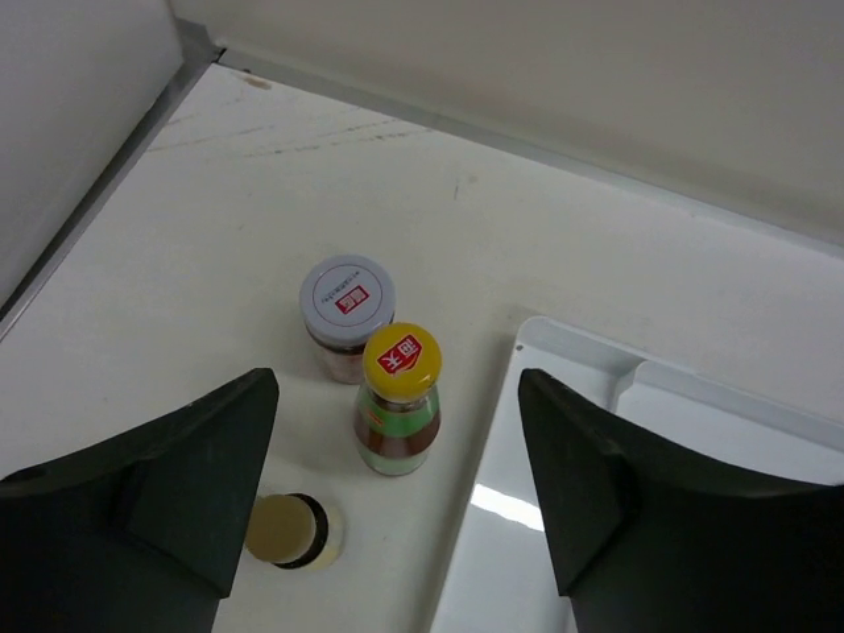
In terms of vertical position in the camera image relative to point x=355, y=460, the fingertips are further up.
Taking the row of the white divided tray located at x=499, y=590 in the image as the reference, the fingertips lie above it.
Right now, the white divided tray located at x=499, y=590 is 26.7cm from the gripper tips.
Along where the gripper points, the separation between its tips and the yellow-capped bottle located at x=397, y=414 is 3.6cm.
